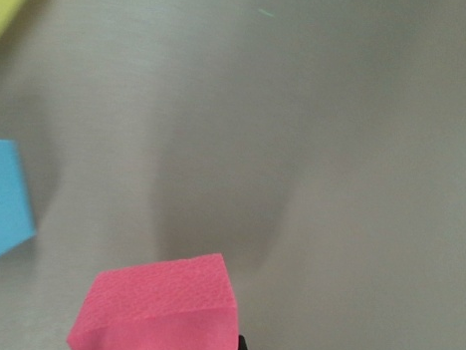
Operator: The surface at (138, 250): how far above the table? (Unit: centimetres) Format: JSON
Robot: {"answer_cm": 0.0}
